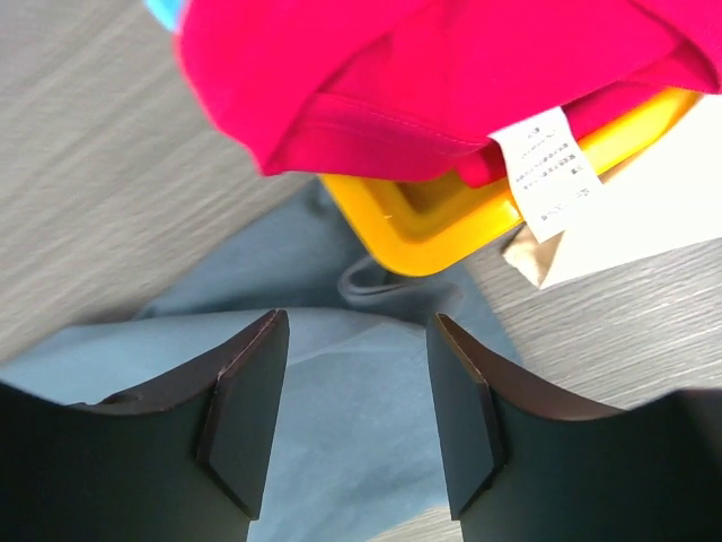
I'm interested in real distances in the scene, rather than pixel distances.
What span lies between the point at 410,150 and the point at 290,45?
47 millimetres

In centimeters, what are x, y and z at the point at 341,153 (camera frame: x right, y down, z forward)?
(-0.7, -3.9, 14.6)

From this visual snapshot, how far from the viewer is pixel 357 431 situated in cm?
25.3

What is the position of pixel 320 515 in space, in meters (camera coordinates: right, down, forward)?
(-0.026, 0.153, 0.274)

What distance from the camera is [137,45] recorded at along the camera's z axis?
8.72 inches

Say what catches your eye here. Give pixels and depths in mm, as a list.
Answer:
- yellow basket [451,220]: 154 mm

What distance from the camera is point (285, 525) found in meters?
0.282

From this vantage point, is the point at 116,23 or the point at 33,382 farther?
the point at 33,382

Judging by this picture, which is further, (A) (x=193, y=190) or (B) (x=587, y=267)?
(A) (x=193, y=190)

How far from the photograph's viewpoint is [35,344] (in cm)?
28.6

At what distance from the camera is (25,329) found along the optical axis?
0.284 meters

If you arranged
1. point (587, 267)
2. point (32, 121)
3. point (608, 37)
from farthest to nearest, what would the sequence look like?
point (32, 121)
point (587, 267)
point (608, 37)

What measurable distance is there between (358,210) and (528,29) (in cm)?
7.5

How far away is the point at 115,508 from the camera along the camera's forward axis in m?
0.054

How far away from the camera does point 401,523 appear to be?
0.264m

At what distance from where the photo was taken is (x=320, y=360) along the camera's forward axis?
0.806 ft

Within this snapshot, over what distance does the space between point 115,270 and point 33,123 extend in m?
0.092

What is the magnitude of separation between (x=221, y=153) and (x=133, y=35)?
0.072 m
